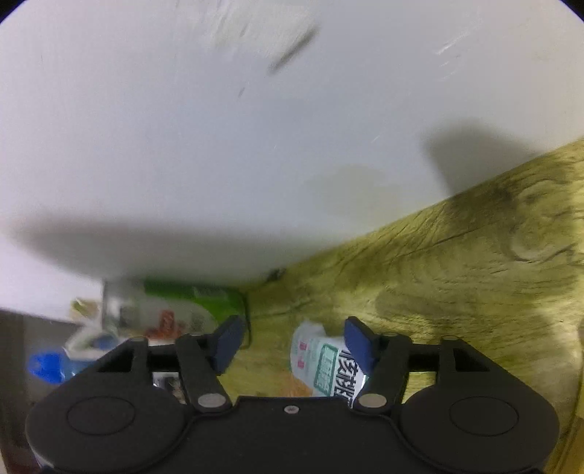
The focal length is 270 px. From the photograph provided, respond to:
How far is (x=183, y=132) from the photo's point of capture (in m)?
0.09

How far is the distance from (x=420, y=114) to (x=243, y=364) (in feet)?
1.02

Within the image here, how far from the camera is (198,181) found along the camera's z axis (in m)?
0.12

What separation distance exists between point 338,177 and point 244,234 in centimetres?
8.1

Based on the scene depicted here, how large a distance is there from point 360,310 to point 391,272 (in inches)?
1.52

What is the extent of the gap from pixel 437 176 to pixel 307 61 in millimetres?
100

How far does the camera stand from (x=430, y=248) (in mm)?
170

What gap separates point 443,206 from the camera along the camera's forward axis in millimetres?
165

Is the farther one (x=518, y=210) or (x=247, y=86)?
(x=518, y=210)

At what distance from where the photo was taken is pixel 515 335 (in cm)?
11.6

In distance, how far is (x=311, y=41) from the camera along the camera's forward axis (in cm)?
6.3

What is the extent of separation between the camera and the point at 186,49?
0.198 feet

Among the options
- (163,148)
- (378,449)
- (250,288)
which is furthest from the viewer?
(250,288)

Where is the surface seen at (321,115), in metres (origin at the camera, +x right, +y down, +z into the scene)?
(0.010, -0.053, 0.093)

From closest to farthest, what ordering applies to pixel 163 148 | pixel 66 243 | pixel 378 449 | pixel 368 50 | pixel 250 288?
pixel 378 449 → pixel 368 50 → pixel 163 148 → pixel 66 243 → pixel 250 288

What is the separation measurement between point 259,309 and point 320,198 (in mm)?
186

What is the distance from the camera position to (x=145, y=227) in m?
0.16

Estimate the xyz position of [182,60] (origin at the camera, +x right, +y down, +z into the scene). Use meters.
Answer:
(-0.035, -0.061, 0.064)

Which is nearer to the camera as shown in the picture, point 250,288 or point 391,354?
point 391,354

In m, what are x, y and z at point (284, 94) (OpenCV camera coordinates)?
(-0.003, -0.056, 0.083)

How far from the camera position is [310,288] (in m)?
0.25

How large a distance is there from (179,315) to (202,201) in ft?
0.56
